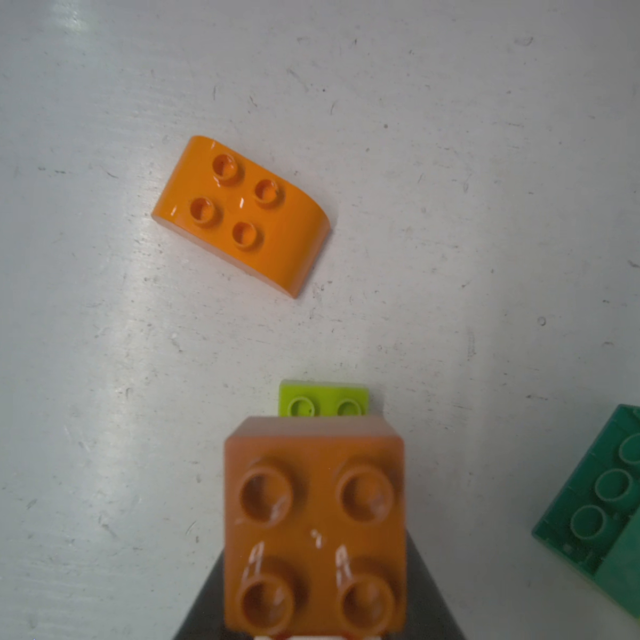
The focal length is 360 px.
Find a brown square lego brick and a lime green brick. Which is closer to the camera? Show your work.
Brown square lego brick: pixel (315, 532), depth ≈ 6.2 cm
Lime green brick: pixel (324, 402), depth ≈ 12.7 cm
Depths: 6.2 < 12.7
Closer to the camera: brown square lego brick
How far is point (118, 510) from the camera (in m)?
0.138
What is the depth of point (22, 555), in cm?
13.6
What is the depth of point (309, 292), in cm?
14.5
